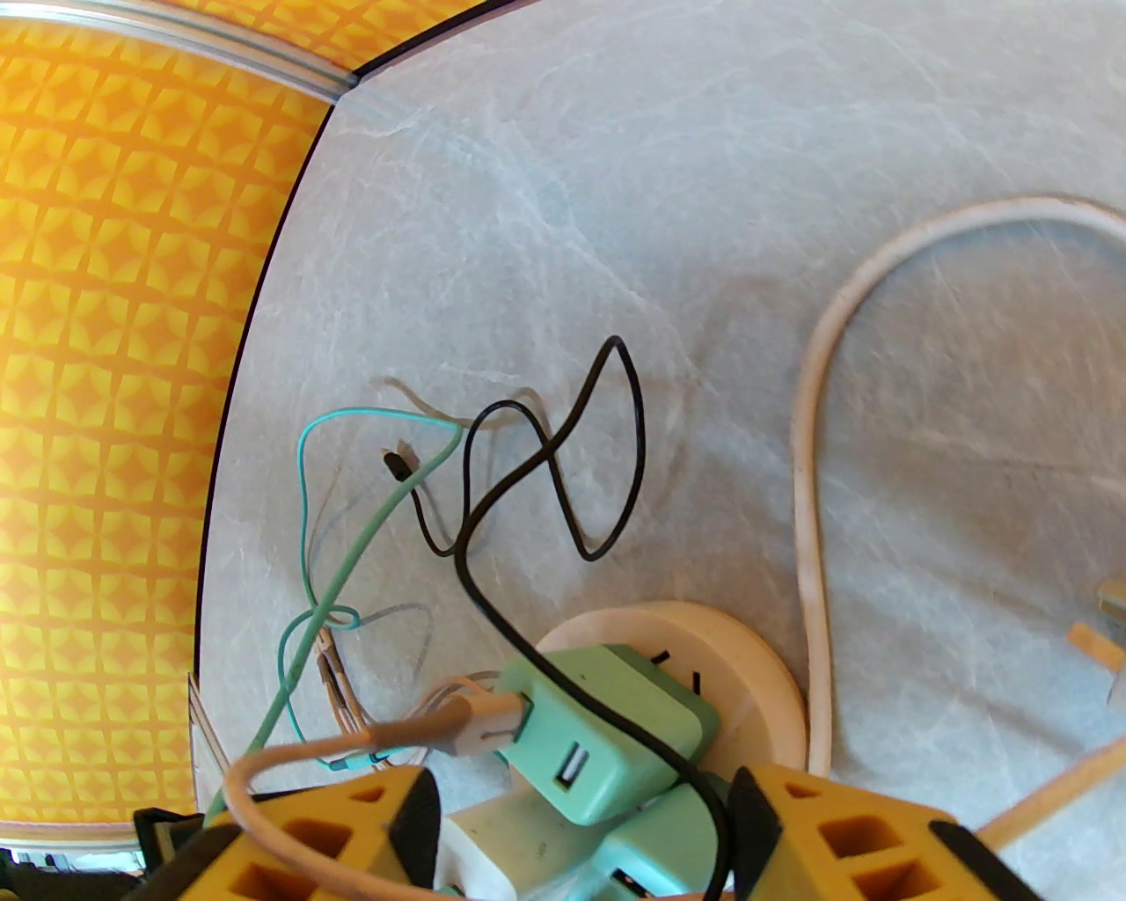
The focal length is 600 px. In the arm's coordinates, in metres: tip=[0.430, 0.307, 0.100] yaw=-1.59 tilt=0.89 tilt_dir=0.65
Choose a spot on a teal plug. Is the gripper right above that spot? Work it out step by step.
Teal plug: pixel (662, 852)
Going straight down, the gripper lands at: (675, 736)
Gap right in the image ≈ 0.001 m
Gap up in the image ≈ -0.026 m
Image right, in the arm's axes = (cos(yaw), sin(yaw)) = (cos(-1.59), sin(-1.59)) = (-0.019, -1.000)
Image up, in the arm's axes = (-sin(yaw), cos(yaw)) = (1.000, -0.019)
Move = gap right * image right + gap up * image up = 0.001 * (-0.019, -1.000) + (-0.026) * (1.000, -0.019) = (-0.026, -0.001) m
Target = tip + move = (0.430, 0.307) + (-0.026, -0.001) = (0.404, 0.306) m
Distance to move = sqrt((-0.026)^2 + (-0.001)^2) = 0.026 m
Lined up (within 0.02 m)? 0.026 >= 0.02, so no
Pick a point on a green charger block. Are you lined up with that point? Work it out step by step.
Green charger block: pixel (592, 771)
Going straight down, the gripper lands at: (675, 736)
Gap right in the image ≈ -0.013 m
Gap up in the image ≈ -0.006 m
Image right, in the arm's axes = (cos(yaw), sin(yaw)) = (cos(-1.59), sin(-1.59)) = (-0.019, -1.000)
Image up, in the arm's axes = (-sin(yaw), cos(yaw)) = (1.000, -0.019)
Move = gap right * image right + gap up * image up = -0.013 * (-0.019, -1.000) + (-0.006) * (1.000, -0.019) = (-0.006, 0.013) m
Target = tip + move = (0.430, 0.307) + (-0.006, 0.013) = (0.424, 0.320) m
Distance to move = sqrt((-0.006)^2 + 0.013^2) = 0.014 m
Lined up (within 0.02 m)? 0.014 < 0.02, so yes
